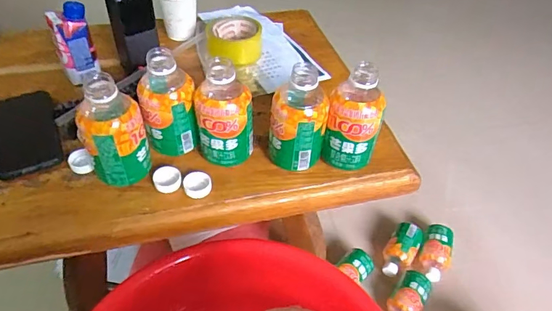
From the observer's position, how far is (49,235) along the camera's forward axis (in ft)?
1.506

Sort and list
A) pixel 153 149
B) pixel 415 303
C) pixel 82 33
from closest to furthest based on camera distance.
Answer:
pixel 153 149
pixel 82 33
pixel 415 303

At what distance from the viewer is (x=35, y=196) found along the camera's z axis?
0.487 m

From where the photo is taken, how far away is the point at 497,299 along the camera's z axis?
1.043 metres

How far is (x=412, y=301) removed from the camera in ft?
2.822

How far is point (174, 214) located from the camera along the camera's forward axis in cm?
48.6

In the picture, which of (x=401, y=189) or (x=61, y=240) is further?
(x=401, y=189)

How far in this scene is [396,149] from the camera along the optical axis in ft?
1.895

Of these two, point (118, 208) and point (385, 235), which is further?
point (385, 235)

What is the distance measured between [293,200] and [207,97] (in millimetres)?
161

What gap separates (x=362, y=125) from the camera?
0.481 meters

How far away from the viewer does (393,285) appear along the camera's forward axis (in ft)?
3.055

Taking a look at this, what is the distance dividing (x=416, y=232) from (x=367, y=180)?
0.503m

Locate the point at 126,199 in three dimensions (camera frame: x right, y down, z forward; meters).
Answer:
(-0.175, 0.051, 0.489)

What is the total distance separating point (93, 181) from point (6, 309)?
0.556 metres

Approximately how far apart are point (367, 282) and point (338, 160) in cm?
54.6

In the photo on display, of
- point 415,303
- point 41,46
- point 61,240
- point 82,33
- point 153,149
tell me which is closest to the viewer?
point 61,240

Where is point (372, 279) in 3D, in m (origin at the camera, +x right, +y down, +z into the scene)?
(0.221, 0.285, 0.961)

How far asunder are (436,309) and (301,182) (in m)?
0.621

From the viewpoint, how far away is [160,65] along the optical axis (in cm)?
47.6

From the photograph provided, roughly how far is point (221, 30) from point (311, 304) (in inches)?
18.53

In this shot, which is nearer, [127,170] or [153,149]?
[127,170]

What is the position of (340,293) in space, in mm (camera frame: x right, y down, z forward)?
(77, 165, 501)
